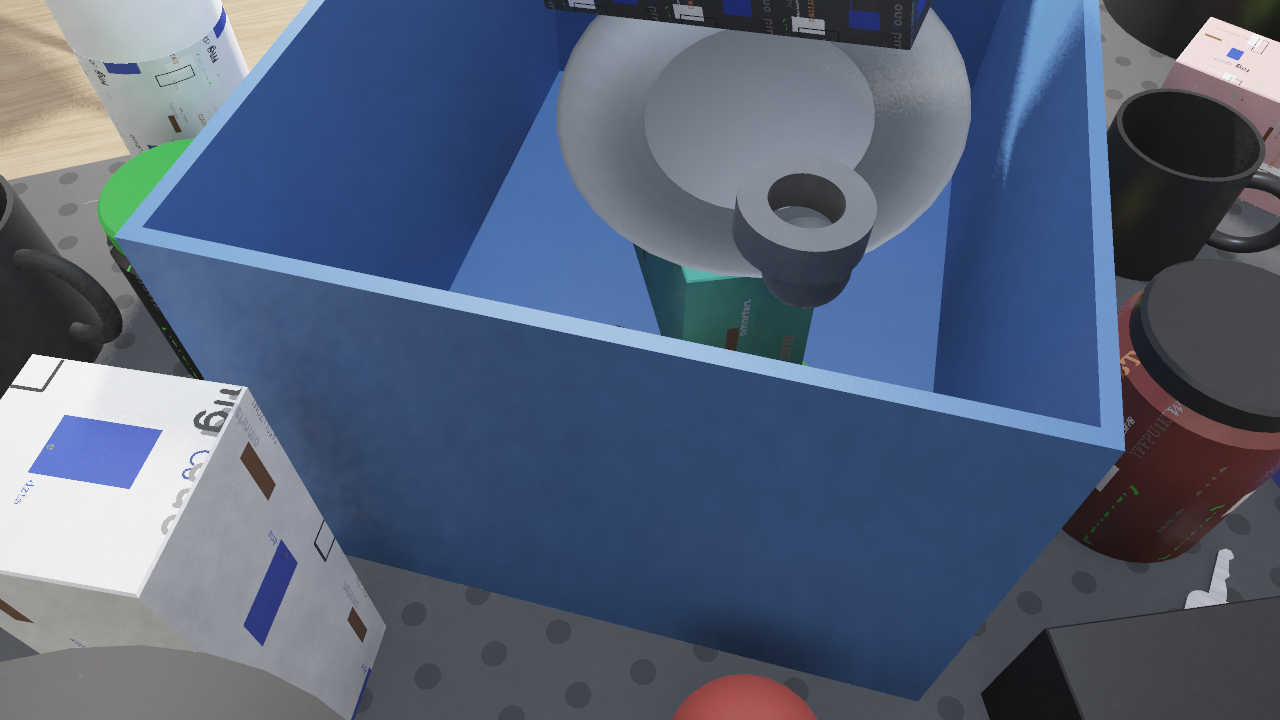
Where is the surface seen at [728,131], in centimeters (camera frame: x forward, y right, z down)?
(47.9, 4.5, -11.7)

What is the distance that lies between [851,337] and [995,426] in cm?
29.4

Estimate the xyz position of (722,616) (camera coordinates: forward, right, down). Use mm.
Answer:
(402, 36, 111)

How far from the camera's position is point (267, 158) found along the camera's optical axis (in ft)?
1.144

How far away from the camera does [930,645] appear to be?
14.60 inches

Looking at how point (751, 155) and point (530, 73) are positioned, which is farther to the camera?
point (530, 73)

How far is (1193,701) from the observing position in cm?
34.1

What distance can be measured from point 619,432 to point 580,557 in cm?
10.8

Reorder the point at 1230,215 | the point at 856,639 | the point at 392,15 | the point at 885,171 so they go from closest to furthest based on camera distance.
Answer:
the point at 856,639, the point at 392,15, the point at 885,171, the point at 1230,215

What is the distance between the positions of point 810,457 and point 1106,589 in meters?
0.257

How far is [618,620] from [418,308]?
0.219 m

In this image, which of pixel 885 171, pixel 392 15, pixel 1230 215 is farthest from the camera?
pixel 1230 215

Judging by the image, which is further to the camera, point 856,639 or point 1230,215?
point 1230,215

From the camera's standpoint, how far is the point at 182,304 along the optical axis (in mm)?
310

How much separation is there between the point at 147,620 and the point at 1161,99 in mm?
586

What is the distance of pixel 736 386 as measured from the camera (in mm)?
266

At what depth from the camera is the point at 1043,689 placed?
36.4cm

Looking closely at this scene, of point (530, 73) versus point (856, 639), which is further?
point (530, 73)

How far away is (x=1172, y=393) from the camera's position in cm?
37.5

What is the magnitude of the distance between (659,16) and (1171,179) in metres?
0.296

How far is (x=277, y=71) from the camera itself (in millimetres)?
343

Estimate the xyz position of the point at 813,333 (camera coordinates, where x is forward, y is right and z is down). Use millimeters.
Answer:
(544, 101, -15)

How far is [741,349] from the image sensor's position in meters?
0.466
